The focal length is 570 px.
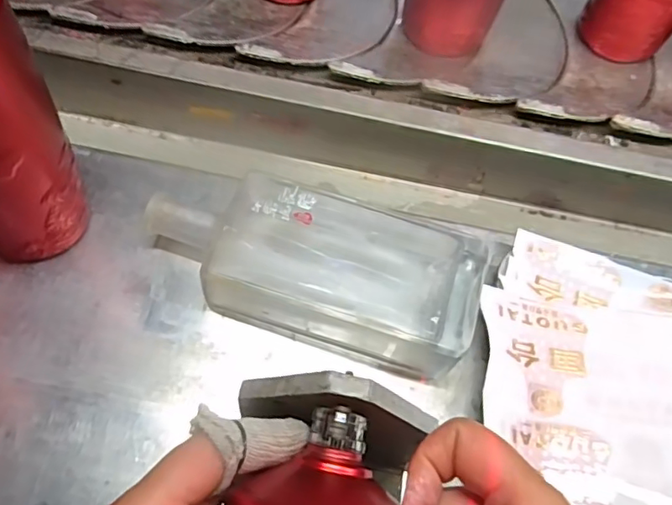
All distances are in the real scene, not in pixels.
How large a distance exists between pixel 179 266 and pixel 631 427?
32.4 cm

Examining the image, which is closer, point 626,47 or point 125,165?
point 125,165

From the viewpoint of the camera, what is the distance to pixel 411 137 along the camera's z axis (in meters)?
0.444

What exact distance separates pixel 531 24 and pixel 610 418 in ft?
1.127

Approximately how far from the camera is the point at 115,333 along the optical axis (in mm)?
375

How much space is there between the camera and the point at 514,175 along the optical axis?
467mm

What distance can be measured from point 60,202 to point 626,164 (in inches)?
16.03

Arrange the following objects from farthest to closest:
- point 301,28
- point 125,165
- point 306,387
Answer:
point 301,28 > point 125,165 > point 306,387

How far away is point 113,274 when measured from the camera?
395 millimetres

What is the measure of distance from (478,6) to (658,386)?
0.314 m

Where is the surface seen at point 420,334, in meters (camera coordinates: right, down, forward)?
(0.052, 0.051, 0.349)

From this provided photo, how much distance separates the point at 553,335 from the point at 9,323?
1.203ft

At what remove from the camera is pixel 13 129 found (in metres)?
0.297

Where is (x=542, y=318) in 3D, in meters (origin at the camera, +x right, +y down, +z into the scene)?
(0.143, 0.046, 0.398)

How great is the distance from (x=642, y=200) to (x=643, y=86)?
0.383 ft

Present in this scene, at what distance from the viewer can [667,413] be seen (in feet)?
1.252

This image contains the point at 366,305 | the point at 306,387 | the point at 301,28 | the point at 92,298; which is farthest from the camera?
the point at 301,28

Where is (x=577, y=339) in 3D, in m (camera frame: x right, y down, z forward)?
(0.167, 0.060, 0.397)

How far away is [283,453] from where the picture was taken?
0.799ft

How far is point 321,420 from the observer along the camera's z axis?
0.814 feet

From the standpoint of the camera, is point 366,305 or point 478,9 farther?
point 478,9

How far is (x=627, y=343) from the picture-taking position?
15.79 inches

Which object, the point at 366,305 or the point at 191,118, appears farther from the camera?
the point at 191,118
